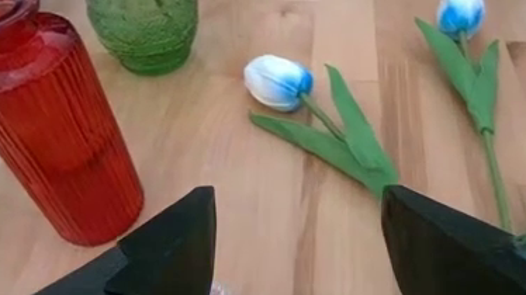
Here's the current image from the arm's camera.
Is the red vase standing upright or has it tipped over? Standing upright
From where this photo was taken, how far away is the blue-white tulips at 277,83? about 11 inches
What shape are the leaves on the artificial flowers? They are long and narrow, tapering to pointed tips.
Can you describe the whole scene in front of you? I'm looking down at a light wooden surface with a red ribbed glass vase on the left and part of a green textured glass container behind it. Two blue and white tulips with green stems and leaves lie in the middle and on the right. The black fingers of my gripper reach in from the bottom of the view.
What is the distance between the camera and the red vase at 44,117? about 7 inches
